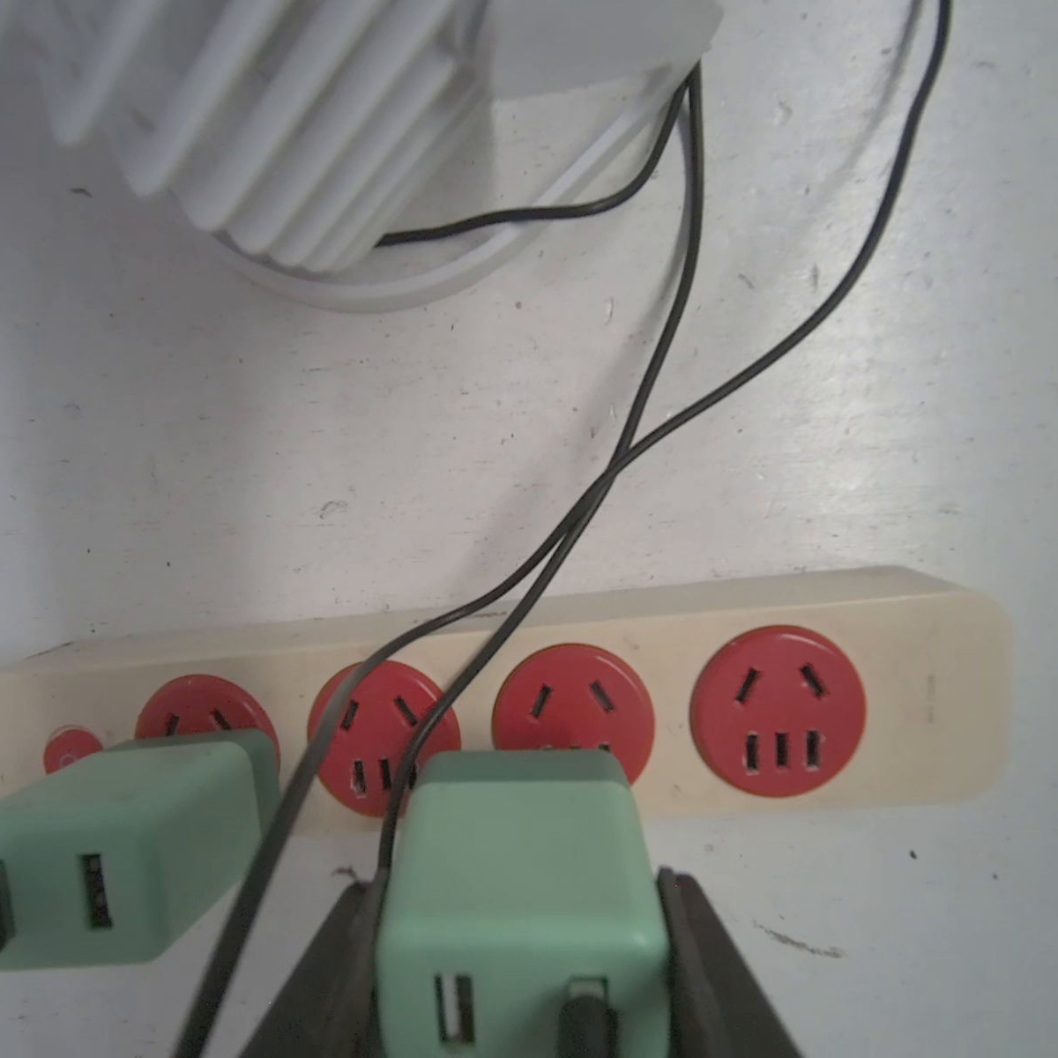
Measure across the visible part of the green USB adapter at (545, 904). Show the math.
Real size ~ 3.6 cm
Opposite edges: (384, 904), (659, 904)
Size in the image = 659 - 384 = 275 px
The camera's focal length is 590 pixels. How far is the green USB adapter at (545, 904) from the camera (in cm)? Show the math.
Depth = focal length * real size / size in the image = 590 * 3.6 / 275 = 7.7 cm
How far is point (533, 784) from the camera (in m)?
0.102
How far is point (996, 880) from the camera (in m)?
0.162
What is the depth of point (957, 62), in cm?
13.2
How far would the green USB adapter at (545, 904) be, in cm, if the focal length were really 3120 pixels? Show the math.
Depth = focal length * real size / size in the image = 3120 * 3.6 / 275 = 40.8 cm
